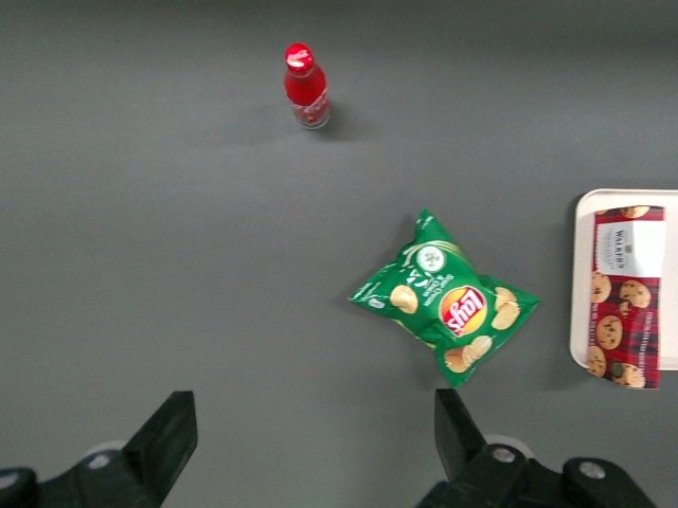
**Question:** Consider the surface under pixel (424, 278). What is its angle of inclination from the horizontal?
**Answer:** About 22°.

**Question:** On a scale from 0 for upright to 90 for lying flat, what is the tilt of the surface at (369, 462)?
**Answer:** About 90°.

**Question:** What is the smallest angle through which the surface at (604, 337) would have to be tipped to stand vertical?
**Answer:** About 8°.

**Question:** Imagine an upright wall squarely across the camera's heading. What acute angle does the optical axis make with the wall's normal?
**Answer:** About 88°.

